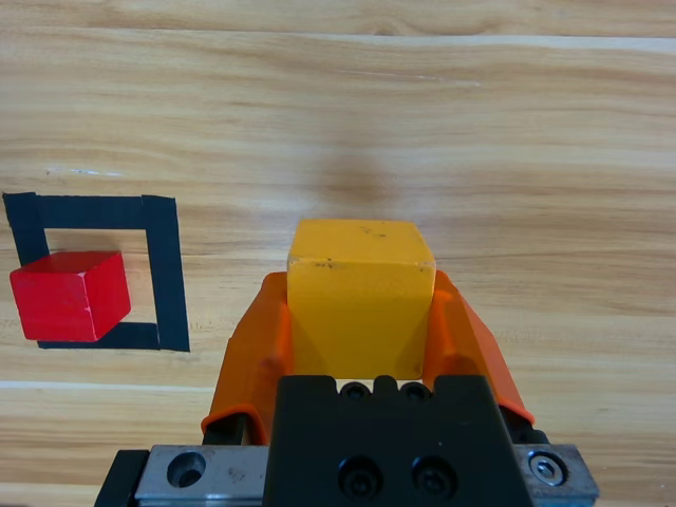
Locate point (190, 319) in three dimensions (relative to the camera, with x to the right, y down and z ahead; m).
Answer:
(-0.095, 0.037, 0.265)

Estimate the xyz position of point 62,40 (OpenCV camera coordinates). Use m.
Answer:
(-0.144, -0.116, 0.214)

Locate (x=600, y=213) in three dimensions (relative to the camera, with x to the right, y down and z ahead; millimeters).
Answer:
(153, -28, 239)

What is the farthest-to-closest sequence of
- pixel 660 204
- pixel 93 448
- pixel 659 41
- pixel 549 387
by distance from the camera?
1. pixel 93 448
2. pixel 549 387
3. pixel 660 204
4. pixel 659 41

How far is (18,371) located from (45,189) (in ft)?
0.436

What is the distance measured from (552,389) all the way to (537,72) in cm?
20.1

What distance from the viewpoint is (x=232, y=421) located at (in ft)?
0.279

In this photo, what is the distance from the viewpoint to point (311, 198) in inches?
9.40

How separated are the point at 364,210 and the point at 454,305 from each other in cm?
13.4

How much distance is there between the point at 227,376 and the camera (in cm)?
9.5

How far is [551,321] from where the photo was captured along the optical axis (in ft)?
0.862

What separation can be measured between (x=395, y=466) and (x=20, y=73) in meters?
0.271

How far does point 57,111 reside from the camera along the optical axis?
22.5cm

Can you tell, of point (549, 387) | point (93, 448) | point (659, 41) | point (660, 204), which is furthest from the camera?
point (93, 448)

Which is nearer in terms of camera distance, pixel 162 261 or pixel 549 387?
pixel 162 261

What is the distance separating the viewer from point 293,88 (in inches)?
8.64

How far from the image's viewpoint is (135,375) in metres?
0.280

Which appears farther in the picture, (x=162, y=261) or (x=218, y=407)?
(x=162, y=261)

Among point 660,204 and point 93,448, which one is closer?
point 660,204

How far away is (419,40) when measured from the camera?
21.1 cm

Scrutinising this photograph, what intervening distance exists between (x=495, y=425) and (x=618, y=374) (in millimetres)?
264

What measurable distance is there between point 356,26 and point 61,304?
0.212 metres

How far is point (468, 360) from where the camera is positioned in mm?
97
